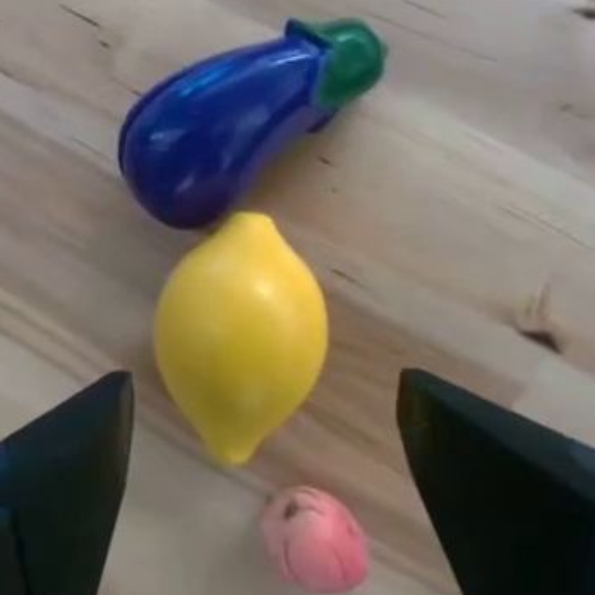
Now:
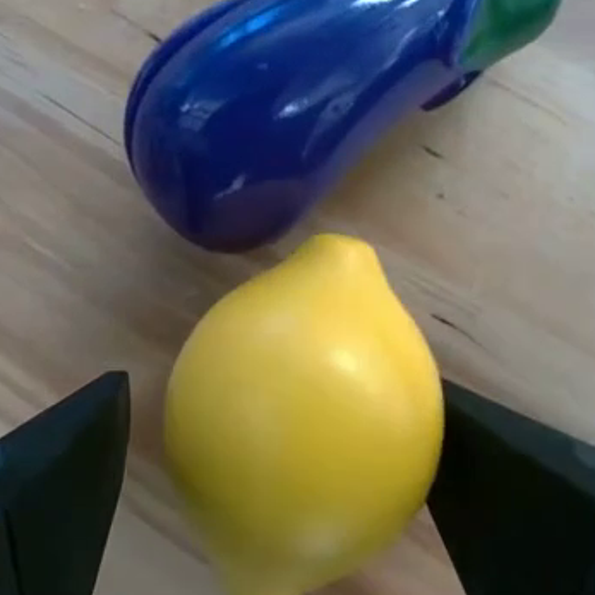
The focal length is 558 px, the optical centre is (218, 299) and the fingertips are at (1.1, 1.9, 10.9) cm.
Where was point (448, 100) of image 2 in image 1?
[323, 126]
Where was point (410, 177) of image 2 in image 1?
[312, 177]
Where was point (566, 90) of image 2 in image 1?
[412, 118]
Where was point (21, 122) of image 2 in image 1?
[51, 153]
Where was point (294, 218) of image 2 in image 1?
[227, 204]
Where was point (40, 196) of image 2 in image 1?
[63, 200]
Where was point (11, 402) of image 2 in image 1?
[46, 345]
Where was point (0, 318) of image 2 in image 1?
[38, 284]
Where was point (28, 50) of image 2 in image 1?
[55, 106]
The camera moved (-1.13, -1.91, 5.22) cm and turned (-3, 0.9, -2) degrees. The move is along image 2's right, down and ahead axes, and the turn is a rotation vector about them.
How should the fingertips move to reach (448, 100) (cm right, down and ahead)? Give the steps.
Match in image 1: (323, 126)
Lens distortion: small
With the camera's turn undone = (323, 126) rotated by (3, -0.9, 2) degrees = (322, 98)
Parallax in x = 322 - 448 = -126 px
Pixels from centre = 322 - 218 = 104 px
Depth = (focal length * move right - pixels from centre * move ahead) / parallax = (558 * (-1.13) - 104 * 5.22) / (-126) = (-630.54 - 542.88) / (-126) = -1173.42 / (-126) = 9.3 cm
Right of the camera = (x - centre x) * depth / focal length = (448 - 218) * 9.3 / 558 = 3.8 cm
Down from the camera = (y - centre y) * depth / focal length = (100 - 299) * 9.3 / 558 = -3.3 cm
From the fingertips = (right, down, depth) - fingertips = (3.8, -3.3, 9.3) - (1.1, 1.9, 10.9) = (2.7, -5.2, -1.6) cm
Between the fingers? no
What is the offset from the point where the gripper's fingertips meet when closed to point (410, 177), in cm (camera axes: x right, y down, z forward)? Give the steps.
Match in image 1: (312, 177)
Lens distortion: small
With the camera's turn undone = (312, 177) rotated by (3, -0.9, 2) degrees = (309, 150)
Parallax in x = 309 - 410 = -101 px
Pixels from centre = 309 - 218 = 91 px
Depth = (focal length * move right - pixels from centre * move ahead) / parallax = (558 * (-1.13) - 91 * 5.22) / (-101) = (-630.54 - 475.02) / (-101) = -1105.56 / (-101) = 10.9 cm
Right of the camera = (x - centre x) * depth / focal length = (410 - 218) * 10.9 / 558 = 3.8 cm
Down from the camera = (y - centre y) * depth / focal length = (177 - 299) * 10.9 / 558 = -2.4 cm
From the fingertips = (right, down, depth) - fingertips = (3.8, -2.4, 10.9) - (1.1, 1.9, 10.9) = (2.7, -4.3, 0.0) cm
Between the fingers? no
